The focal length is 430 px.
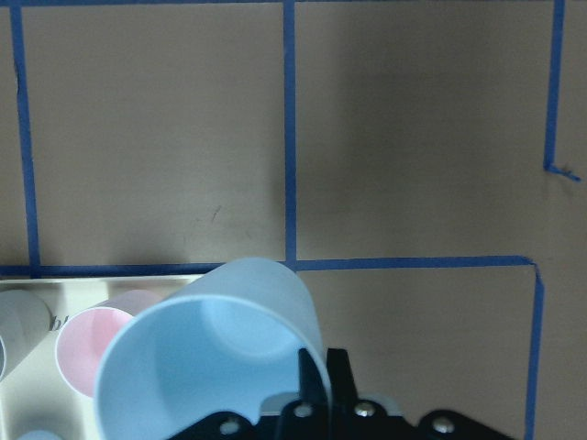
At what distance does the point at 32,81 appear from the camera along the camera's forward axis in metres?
0.374

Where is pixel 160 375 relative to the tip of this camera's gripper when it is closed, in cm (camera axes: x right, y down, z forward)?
(-6.8, 0.5, 1.2)

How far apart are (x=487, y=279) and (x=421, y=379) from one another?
0.117 m

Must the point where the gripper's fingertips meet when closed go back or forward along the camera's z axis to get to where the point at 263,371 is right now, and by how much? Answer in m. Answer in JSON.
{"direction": "forward", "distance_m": 0.044}

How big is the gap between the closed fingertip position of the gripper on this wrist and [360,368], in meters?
0.273

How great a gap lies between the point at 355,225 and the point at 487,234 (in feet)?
0.410

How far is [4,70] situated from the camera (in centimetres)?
37.2

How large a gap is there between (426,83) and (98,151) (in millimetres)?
301

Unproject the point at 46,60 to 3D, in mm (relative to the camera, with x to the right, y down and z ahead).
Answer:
(-219, -142, 372)

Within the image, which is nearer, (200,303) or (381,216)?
(200,303)

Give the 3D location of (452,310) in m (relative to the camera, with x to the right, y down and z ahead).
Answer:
(0.151, 0.085, 0.409)

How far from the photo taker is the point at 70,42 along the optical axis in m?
0.371

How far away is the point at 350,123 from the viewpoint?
385 mm

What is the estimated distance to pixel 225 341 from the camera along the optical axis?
0.211 metres

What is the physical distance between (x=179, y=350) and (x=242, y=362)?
0.035 meters

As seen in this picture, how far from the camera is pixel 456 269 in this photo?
40.4cm

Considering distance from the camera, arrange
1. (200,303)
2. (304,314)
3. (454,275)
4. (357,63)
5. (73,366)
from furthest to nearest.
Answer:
(454,275), (357,63), (73,366), (200,303), (304,314)

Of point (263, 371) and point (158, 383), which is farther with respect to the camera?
point (263, 371)

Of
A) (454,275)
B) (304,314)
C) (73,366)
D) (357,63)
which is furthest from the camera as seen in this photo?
(454,275)

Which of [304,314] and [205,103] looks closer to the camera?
[304,314]

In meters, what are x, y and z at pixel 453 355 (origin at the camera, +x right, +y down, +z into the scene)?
(0.154, 0.130, 0.415)

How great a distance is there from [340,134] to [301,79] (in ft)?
0.197

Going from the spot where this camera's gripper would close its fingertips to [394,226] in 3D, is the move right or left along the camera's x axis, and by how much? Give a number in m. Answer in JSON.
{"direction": "right", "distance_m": 0.080}

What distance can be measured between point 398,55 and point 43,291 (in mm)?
389

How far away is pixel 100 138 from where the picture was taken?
1.252ft

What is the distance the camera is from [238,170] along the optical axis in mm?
388

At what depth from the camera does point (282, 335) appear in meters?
0.210
